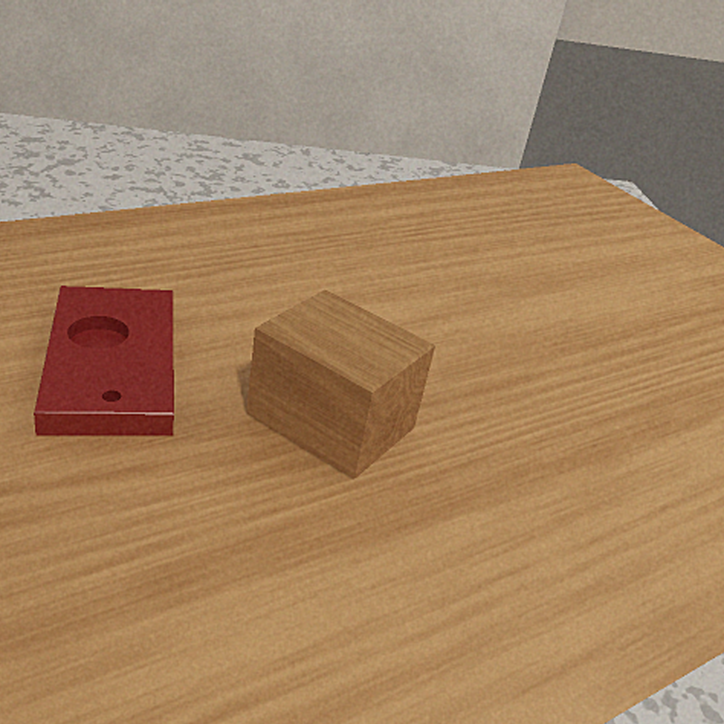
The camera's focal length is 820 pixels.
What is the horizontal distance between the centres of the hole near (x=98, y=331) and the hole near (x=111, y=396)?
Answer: 41 mm
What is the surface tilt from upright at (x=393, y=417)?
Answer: 0°
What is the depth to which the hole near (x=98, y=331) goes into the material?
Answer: 6 mm
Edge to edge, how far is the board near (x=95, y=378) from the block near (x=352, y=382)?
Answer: 27 mm
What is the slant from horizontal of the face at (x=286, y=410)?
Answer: 90°
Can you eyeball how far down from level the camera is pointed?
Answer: 34°
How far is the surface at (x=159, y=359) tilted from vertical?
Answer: 90°
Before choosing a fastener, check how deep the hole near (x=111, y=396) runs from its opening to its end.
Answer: 4 mm
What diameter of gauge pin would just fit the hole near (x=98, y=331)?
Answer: 23 mm
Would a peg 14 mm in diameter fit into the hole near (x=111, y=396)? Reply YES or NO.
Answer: NO
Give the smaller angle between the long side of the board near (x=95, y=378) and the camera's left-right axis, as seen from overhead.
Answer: 79°
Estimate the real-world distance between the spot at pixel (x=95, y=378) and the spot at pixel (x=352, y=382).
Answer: 96 mm
